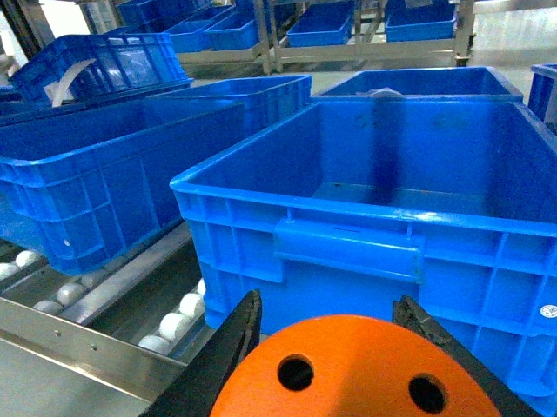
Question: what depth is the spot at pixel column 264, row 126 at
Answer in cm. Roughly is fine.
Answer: 85 cm

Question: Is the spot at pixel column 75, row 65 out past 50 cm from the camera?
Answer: yes

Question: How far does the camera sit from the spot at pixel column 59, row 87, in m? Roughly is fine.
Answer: 0.90 m

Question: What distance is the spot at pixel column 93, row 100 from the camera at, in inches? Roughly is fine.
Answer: 37 in

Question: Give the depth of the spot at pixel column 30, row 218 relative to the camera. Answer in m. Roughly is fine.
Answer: 0.49 m

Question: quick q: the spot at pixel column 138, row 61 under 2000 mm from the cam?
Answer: yes

